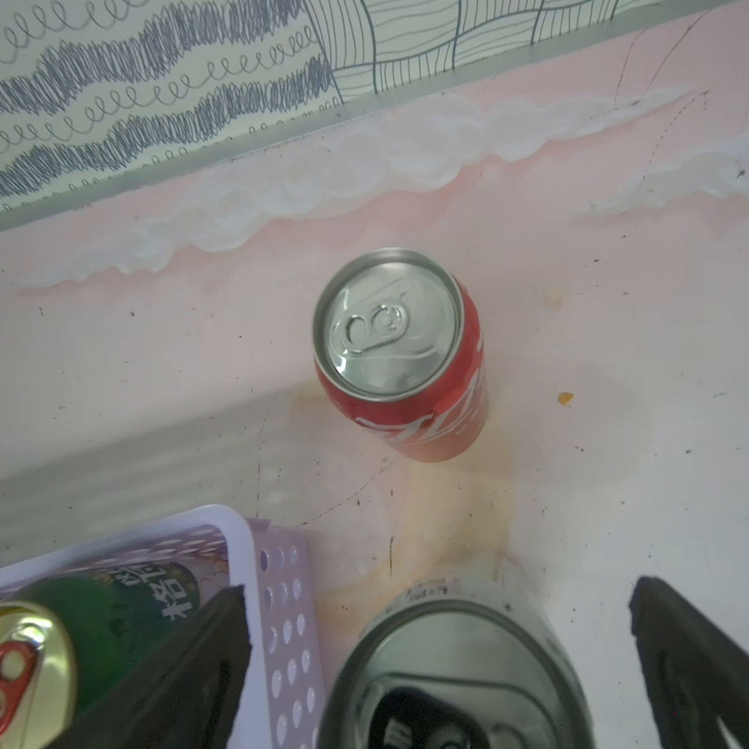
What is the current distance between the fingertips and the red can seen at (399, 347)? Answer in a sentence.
The gap from the gripper tips to the red can seen at (399, 347) is around 76 mm.
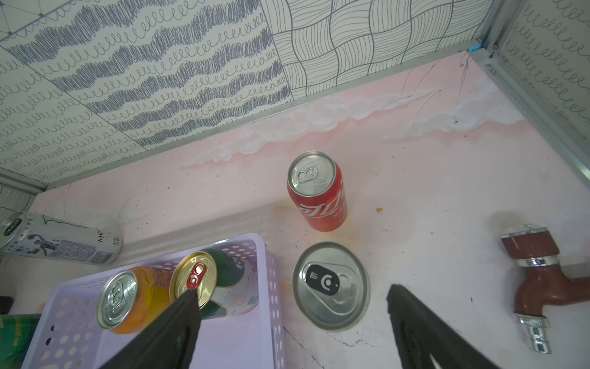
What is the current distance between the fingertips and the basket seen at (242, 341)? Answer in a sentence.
The gap from the gripper tips to the basket seen at (242, 341) is around 243 mm.
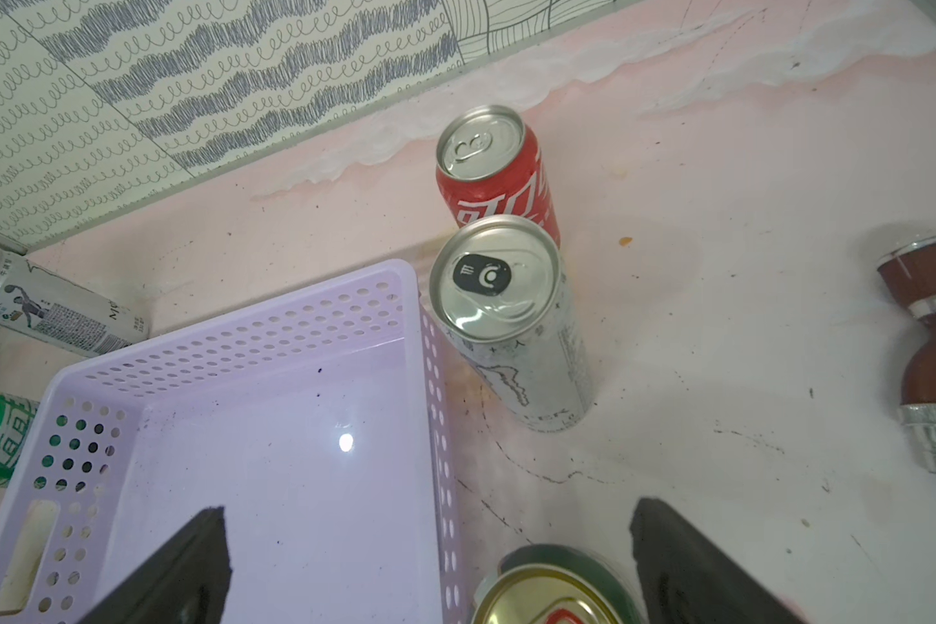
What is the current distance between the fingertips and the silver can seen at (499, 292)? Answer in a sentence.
The gap from the gripper tips to the silver can seen at (499, 292) is around 93 mm.
